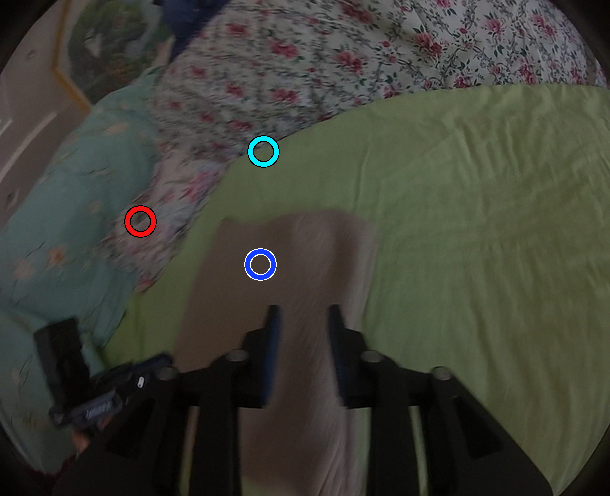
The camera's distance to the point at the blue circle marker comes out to 242 mm.
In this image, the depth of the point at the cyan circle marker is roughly 503 mm.
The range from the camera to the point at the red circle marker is 530 mm.
